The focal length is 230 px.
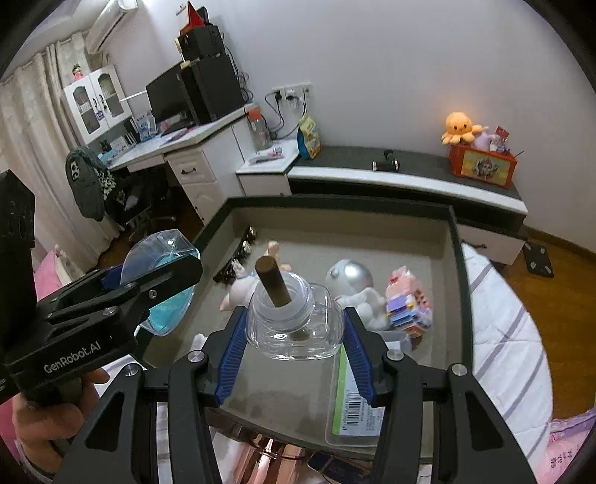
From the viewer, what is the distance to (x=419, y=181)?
2.743 ft

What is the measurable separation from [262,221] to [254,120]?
3.683 feet

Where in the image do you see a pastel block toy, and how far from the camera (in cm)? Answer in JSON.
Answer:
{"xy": [408, 305], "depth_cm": 15.3}

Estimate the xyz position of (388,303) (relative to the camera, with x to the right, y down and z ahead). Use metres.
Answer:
(0.074, 0.038, 0.165)

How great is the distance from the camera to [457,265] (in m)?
0.168

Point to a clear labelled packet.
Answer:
(354,413)

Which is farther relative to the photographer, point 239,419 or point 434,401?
point 239,419

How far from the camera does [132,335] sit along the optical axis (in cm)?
7.3

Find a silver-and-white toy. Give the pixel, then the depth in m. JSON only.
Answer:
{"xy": [354, 287], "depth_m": 0.175}

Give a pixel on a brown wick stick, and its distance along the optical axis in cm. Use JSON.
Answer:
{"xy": [273, 283], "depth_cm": 8.8}

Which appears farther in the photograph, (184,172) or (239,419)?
(184,172)

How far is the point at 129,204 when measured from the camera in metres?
1.393

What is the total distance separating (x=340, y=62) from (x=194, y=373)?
1.279 m

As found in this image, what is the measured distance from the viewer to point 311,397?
0.539 ft

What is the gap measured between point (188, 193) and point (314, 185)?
2.358 feet

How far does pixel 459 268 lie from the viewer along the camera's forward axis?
0.536 feet

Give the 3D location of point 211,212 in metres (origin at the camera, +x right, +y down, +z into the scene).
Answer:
(-0.484, -0.253, 1.273)

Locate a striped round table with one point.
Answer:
(499, 335)

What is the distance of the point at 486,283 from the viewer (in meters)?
0.186

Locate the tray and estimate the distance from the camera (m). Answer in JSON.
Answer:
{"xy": [453, 261], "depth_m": 0.180}

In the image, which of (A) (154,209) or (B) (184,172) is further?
(A) (154,209)

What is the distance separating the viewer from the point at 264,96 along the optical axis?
1.125 metres

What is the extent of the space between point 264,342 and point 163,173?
2019mm
